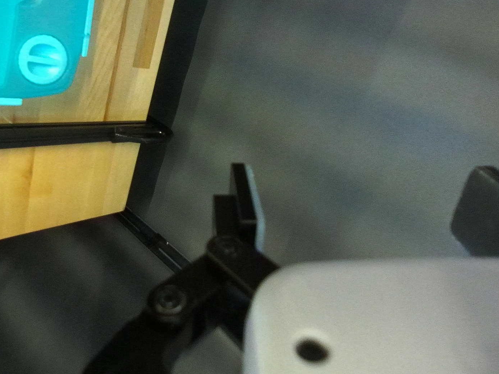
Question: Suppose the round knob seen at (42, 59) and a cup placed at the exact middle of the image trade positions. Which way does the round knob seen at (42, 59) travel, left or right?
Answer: Right

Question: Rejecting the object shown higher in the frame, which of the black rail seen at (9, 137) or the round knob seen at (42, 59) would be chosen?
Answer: The black rail

